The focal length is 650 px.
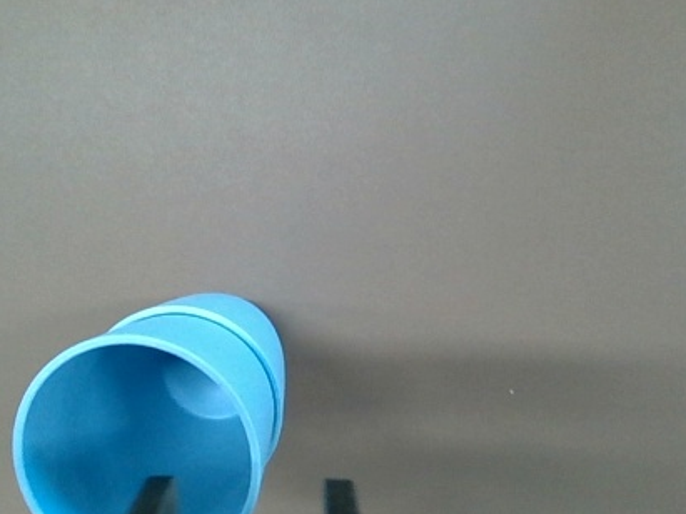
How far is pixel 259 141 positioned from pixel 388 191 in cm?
7.2

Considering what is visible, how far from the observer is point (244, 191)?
33.8 cm

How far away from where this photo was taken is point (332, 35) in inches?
13.14

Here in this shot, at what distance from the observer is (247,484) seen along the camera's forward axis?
219mm

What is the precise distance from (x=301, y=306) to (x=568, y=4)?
20.3 centimetres

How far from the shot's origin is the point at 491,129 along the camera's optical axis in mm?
339

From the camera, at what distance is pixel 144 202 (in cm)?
33.7

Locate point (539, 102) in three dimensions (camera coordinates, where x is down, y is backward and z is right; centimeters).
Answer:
(-7.8, -33.8, 9.9)

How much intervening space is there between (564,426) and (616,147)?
0.485 ft

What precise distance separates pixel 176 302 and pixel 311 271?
83mm

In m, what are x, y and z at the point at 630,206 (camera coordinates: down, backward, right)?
(-0.026, -0.343, 0.147)

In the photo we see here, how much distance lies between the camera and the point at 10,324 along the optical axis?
1.117ft

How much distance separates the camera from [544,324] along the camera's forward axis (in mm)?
346

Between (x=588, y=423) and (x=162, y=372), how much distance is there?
22.5cm

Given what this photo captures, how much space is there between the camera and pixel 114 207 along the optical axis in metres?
0.337

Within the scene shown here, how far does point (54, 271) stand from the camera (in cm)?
33.9

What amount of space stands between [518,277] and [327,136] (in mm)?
124

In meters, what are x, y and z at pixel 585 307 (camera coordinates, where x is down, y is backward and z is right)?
(0.027, -0.346, 0.126)
